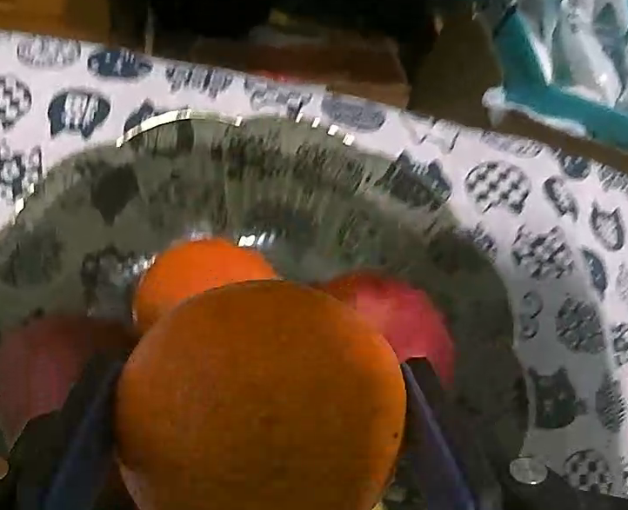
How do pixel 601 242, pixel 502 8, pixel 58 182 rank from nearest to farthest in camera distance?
pixel 58 182 < pixel 601 242 < pixel 502 8

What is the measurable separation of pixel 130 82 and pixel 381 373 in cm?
25.3

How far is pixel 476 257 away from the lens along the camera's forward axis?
243 mm

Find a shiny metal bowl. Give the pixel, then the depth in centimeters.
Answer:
(51,195), 24.4 centimeters

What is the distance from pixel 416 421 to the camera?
10.0 centimetres

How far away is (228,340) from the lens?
0.312 ft

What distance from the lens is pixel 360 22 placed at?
2.344 ft

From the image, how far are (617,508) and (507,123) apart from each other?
47.3 centimetres

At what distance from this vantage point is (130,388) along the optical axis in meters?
0.095

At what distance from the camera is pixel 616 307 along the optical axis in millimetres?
311

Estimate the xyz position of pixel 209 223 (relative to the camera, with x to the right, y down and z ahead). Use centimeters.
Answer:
(-5.5, -1.6, 27.8)

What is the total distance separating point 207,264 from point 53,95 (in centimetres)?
16.1

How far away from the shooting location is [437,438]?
88 millimetres

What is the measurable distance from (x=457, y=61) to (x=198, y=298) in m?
0.557

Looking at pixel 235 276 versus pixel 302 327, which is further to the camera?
pixel 235 276

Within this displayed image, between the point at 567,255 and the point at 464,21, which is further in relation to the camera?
the point at 464,21

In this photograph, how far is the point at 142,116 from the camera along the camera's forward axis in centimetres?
28.1

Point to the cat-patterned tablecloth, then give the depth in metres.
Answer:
(563, 248), 0.297 metres

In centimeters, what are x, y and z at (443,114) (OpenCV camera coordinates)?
(15.5, -16.4, 60.4)
